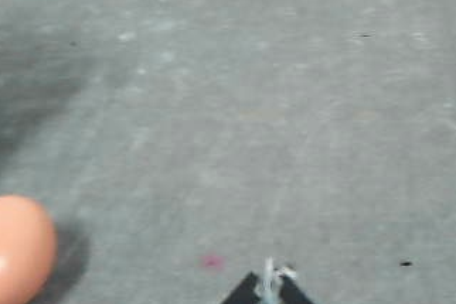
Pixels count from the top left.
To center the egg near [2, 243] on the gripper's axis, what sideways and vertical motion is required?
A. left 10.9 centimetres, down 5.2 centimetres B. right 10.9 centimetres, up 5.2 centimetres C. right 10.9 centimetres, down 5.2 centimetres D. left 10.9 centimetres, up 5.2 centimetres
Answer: A
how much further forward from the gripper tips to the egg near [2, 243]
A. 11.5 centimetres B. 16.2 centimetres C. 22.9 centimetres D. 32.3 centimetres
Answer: A
